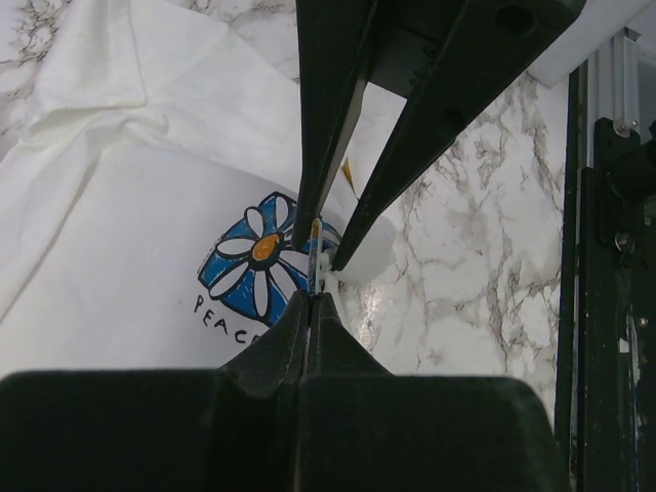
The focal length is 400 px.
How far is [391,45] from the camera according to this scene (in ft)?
0.452

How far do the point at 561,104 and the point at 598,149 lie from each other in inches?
3.17

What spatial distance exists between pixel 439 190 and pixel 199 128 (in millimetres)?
263

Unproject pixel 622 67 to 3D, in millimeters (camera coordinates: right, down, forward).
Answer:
(454, -286, 618)

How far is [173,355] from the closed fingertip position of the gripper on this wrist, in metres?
0.224

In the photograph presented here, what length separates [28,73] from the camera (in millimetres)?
365

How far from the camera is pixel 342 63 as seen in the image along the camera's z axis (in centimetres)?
11.2

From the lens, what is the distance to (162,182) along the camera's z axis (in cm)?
36.7

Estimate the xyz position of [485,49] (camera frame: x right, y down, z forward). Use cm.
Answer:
(3.6, -4.7, 9.4)

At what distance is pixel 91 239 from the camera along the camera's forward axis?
0.335 meters

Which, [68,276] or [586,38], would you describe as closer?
[68,276]

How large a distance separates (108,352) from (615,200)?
1.952 feet

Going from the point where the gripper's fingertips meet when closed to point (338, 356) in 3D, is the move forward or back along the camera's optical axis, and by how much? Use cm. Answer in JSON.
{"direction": "back", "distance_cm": 6.2}

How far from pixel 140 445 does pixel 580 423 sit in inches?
19.62

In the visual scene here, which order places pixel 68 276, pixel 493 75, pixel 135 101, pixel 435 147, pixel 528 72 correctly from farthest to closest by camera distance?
pixel 528 72
pixel 135 101
pixel 68 276
pixel 435 147
pixel 493 75

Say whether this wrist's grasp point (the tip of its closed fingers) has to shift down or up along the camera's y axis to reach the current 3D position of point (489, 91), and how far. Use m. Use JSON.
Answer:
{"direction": "up", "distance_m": 0.060}

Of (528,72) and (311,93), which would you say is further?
(528,72)

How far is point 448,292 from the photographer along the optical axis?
415mm

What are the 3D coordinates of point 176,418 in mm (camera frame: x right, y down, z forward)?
(-12, 13, 32)

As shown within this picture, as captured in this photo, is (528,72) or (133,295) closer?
(133,295)

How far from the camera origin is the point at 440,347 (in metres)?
0.393

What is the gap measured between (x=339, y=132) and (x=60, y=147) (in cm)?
33.2

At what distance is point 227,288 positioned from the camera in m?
0.203

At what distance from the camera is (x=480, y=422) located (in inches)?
1.23

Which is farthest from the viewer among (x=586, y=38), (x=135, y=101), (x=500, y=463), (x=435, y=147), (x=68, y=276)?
(x=586, y=38)

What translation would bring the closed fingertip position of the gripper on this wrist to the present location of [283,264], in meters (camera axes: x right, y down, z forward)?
(-0.016, -0.012, 0.044)

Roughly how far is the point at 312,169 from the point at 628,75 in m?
0.710
